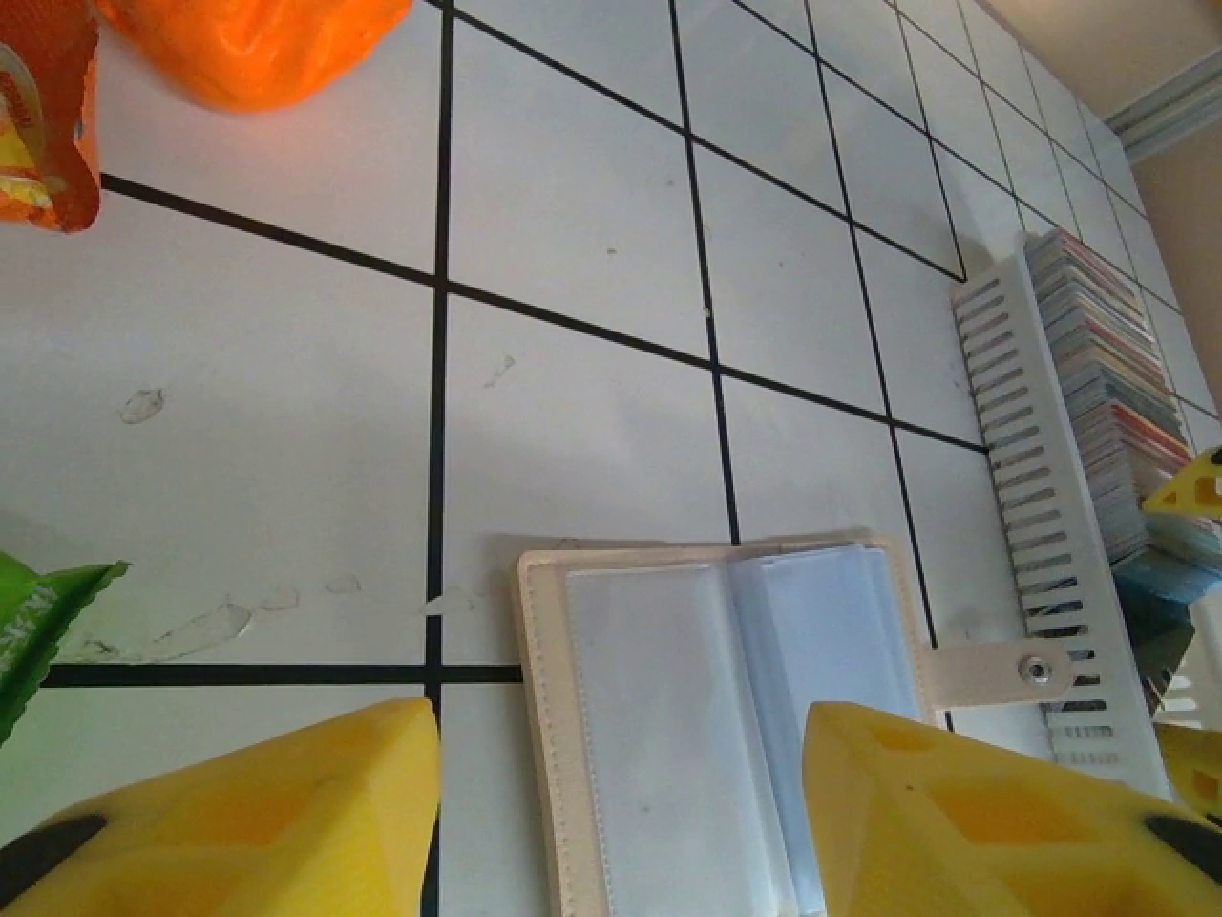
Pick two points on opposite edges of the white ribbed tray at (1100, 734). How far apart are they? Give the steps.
Physical size ≈ 3.7 cm
Edge pixels: (1009, 543), (1094, 520)
Size in the image = √((1094 − 1009)² + (543 − 520)²) = 88 px
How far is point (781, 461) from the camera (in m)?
0.26
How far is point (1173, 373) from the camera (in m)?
0.59
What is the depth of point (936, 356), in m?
0.35
